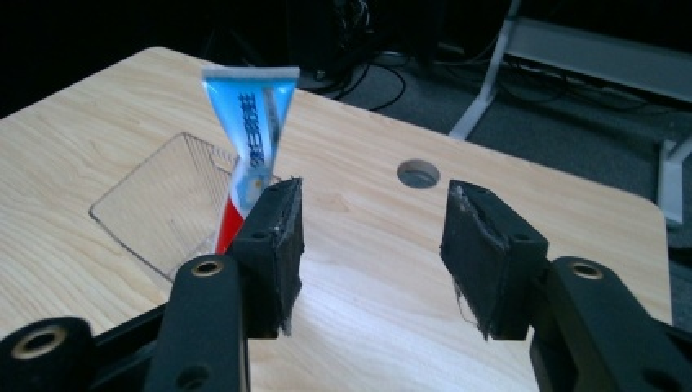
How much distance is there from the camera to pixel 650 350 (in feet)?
0.163

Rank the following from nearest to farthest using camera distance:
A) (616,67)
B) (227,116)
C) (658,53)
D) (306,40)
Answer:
1. (227,116)
2. (658,53)
3. (616,67)
4. (306,40)

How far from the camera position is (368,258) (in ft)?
1.102

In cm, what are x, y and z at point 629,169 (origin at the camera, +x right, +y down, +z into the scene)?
(107.9, -10.2, 133.7)

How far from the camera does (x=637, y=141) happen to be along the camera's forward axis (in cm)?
144.8

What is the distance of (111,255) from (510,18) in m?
1.508

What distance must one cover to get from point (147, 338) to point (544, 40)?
1.630 meters

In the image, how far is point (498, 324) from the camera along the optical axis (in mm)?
78

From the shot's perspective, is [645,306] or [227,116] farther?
[645,306]

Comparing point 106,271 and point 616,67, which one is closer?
point 106,271

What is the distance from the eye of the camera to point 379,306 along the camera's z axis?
304mm

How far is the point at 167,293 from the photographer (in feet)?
0.997

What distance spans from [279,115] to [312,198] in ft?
0.590

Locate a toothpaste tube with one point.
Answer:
(253,154)

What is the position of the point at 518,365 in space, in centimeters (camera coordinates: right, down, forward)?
(13.3, 13.0, 27.0)

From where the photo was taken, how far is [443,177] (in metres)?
0.409

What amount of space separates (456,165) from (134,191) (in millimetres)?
332

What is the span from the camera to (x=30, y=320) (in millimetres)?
297
